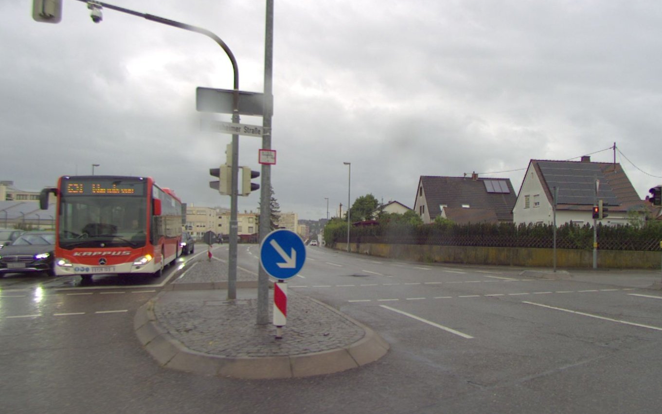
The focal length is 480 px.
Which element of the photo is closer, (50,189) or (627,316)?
(627,316)

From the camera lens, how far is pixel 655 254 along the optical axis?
2220cm

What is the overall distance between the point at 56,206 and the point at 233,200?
5.67 metres

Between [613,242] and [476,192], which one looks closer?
[613,242]

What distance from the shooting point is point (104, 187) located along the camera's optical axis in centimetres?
1318

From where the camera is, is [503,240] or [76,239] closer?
[76,239]

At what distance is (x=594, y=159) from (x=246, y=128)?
50097mm

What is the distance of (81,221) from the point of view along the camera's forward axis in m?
14.3

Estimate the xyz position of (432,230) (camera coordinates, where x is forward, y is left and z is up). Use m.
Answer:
(29.53, -6.20, -1.37)

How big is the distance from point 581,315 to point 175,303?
23.0 feet

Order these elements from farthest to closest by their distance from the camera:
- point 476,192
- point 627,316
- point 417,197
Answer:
point 417,197 > point 476,192 > point 627,316

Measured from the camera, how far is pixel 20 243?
53.7 feet

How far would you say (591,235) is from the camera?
23466 millimetres

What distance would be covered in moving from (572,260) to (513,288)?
44.6 ft

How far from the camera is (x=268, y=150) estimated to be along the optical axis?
22.3 feet

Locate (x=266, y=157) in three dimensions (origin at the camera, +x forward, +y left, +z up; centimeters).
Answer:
(677, 91, 66)

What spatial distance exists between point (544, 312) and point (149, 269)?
992 cm

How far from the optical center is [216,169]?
10.2 m

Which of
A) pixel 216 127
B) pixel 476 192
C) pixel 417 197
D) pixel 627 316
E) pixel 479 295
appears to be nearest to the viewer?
pixel 216 127

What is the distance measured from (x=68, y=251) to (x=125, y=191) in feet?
6.90

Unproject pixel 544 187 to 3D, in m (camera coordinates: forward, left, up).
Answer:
(46.19, -20.11, 1.74)

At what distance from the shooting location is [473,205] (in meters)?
65.1

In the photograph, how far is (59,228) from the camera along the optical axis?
42.4 ft
